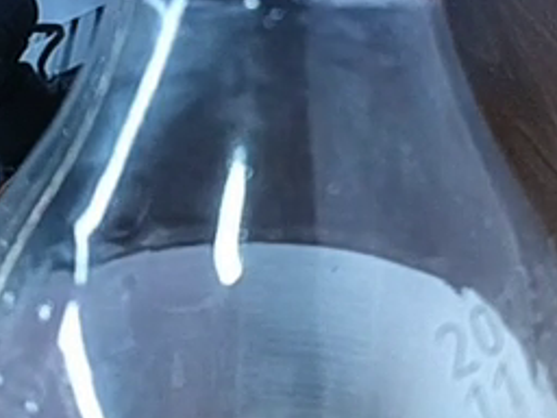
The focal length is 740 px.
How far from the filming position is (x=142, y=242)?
6.4 centimetres

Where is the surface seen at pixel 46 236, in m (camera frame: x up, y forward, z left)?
(-0.003, 0.066, 0.021)

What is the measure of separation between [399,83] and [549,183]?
0.982 feet

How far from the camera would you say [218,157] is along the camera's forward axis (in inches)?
2.50

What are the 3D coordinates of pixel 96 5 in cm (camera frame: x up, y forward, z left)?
(19.7, 68.9, 17.8)

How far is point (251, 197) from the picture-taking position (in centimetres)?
6.3

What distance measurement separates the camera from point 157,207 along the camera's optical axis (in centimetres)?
6.4

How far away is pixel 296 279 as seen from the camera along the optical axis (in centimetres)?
6.2

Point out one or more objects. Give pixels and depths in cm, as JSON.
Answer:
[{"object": "bottle", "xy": [264, 220], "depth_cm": 6.3}]

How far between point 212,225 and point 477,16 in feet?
1.403

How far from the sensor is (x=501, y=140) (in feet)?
1.219

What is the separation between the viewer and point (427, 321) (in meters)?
0.064

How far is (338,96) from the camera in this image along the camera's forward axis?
65 mm

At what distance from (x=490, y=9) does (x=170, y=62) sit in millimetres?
426
